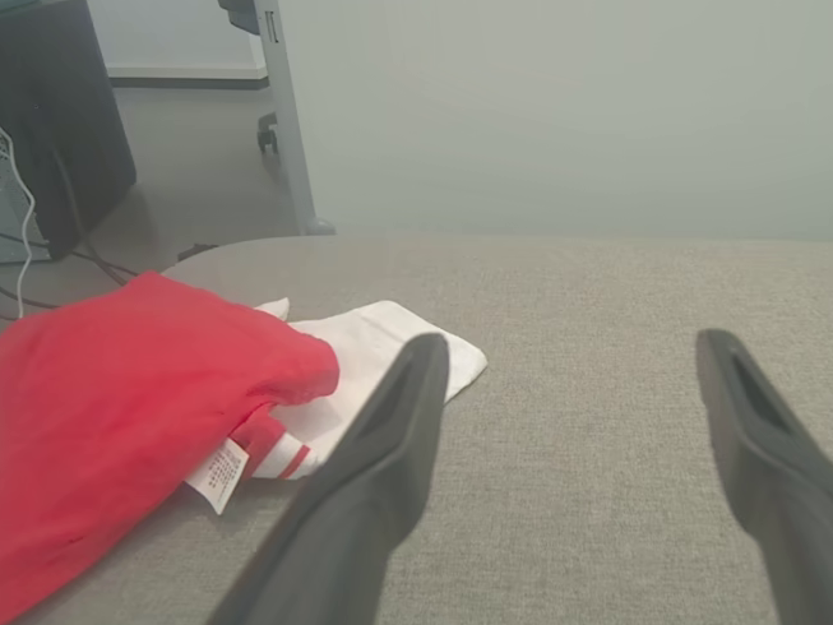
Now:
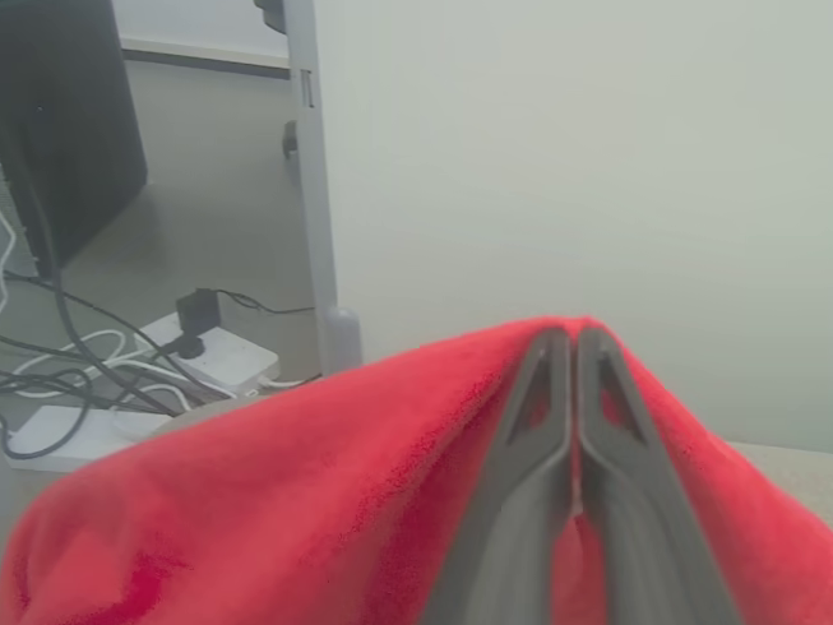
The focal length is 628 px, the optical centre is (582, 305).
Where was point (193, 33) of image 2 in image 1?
[164, 54]
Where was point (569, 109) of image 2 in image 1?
[482, 19]
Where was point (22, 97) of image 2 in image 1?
[23, 96]
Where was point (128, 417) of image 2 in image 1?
hidden
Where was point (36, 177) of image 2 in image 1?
[41, 168]
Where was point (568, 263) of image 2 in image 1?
[500, 154]
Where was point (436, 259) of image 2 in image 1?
[392, 164]
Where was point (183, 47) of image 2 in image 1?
[155, 68]
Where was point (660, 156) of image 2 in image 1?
[559, 50]
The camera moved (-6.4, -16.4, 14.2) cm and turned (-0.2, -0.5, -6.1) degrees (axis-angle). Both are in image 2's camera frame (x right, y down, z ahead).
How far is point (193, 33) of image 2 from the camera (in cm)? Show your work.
In image 1: (164, 54)
Lens distortion: too large to triangulate
Depth ≈ 256.7 cm
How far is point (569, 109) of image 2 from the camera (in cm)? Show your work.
In image 1: (482, 19)
Lens distortion: small
With the camera's turn undone = (482, 19) rotated by (0.2, 0.5, 6.1) degrees = (519, 8)
Disparity in y = 8 - 109 = -101 px
Pixels from centre = 8 - 305 = -297 px
Depth = (focal length · move down - pixels from centre · move ahead) / disparity = (628 · (-16.4) - (-297) · 14.2) / (-101) = (-10299.2 - (-4217.4)) / (-101) = -6081.8 / (-101) = 60.2 cm
